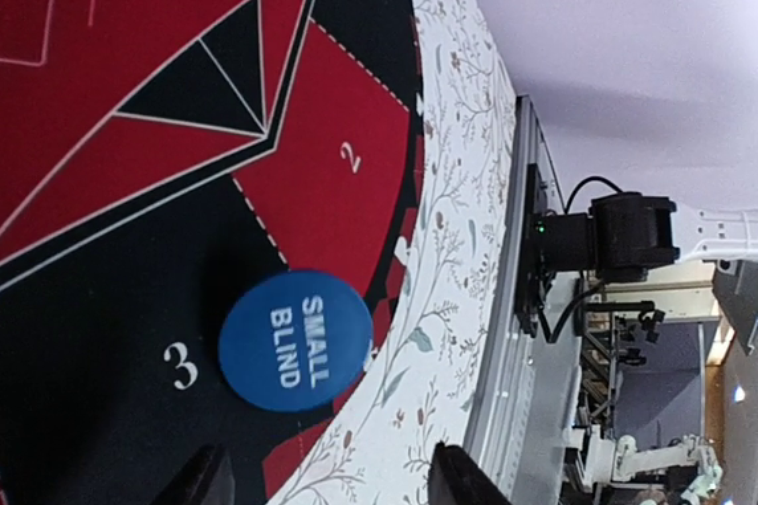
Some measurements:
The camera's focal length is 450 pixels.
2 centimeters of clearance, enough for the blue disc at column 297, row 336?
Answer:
No
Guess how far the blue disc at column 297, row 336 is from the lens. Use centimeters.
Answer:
13.3
